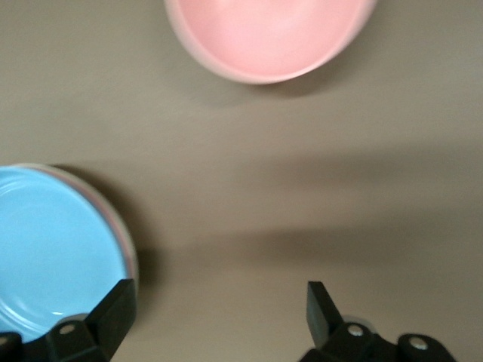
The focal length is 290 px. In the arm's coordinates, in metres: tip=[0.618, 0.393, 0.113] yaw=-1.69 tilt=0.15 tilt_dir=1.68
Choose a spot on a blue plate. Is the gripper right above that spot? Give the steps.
Blue plate: pixel (63, 262)
Spot straight below the gripper: (248, 226)
Gap right in the picture ~ -0.189 m
Gap up in the picture ~ -0.040 m
Picture right, in the arm's axes = (cos(yaw), sin(yaw)) = (cos(-1.69), sin(-1.69)) = (-0.119, -0.993)
Picture up, in the arm's axes = (-sin(yaw), cos(yaw)) = (0.993, -0.119)
Move = gap right * picture right + gap up * picture up = -0.189 * (-0.119, -0.993) + (-0.040) * (0.993, -0.119) = (-0.017, 0.192) m
New position = tip + move = (0.618, 0.393) + (-0.017, 0.192) = (0.601, 0.585) m
Distance to move = sqrt((-0.017)**2 + 0.192**2) = 0.193 m
Lined up (within 0.02 m)? 0.193 >= 0.02, so no
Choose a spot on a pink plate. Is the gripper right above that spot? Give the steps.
Pink plate: pixel (250, 41)
Spot straight below the gripper: (248, 226)
Gap right in the picture ~ 0.007 m
Gap up in the picture ~ 0.161 m
Picture right, in the arm's axes = (cos(yaw), sin(yaw)) = (cos(-1.69), sin(-1.69)) = (-0.119, -0.993)
Picture up, in the arm's axes = (-sin(yaw), cos(yaw)) = (0.993, -0.119)
Move = gap right * picture right + gap up * picture up = 0.007 * (-0.119, -0.993) + 0.161 * (0.993, -0.119) = (0.159, -0.026) m
New position = tip + move = (0.618, 0.393) + (0.159, -0.026) = (0.777, 0.367) m
Distance to move = sqrt(0.159**2 + (-0.026)**2) = 0.161 m
Lined up (within 0.02 m)? 0.161 >= 0.02, so no
